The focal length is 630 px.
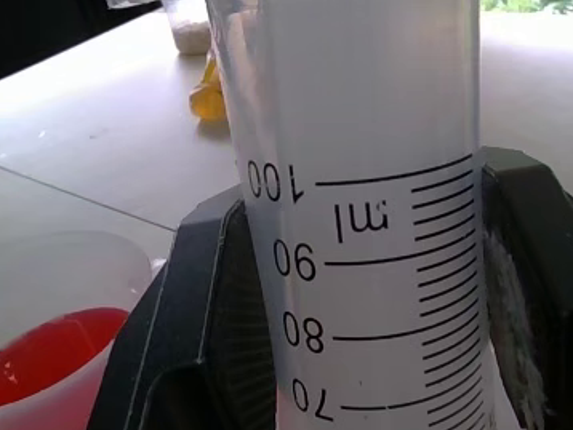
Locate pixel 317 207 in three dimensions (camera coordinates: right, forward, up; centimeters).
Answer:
(0.4, 7.7, 0.1)

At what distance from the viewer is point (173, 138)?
0.504m

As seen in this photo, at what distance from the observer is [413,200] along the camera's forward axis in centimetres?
7.6

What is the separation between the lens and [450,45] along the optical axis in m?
0.074

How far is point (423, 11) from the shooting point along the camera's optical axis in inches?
2.81

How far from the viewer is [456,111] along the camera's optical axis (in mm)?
76

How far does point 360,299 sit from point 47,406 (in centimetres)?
11.5

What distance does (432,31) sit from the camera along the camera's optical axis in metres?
0.072

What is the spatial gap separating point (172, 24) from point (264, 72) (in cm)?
63.1

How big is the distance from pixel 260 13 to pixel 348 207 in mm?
25

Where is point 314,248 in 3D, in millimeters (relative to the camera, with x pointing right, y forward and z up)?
(4, 79, -4)

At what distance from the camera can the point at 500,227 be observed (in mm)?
76

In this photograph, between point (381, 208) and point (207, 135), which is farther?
point (207, 135)

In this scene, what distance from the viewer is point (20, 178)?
0.482 meters

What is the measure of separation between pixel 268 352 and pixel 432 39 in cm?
4.5

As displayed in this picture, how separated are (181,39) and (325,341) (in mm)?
624

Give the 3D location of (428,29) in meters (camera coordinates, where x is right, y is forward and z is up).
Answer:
(0.017, 0.072, 0.022)

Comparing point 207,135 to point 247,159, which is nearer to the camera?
point 247,159

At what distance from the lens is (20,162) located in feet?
1.651
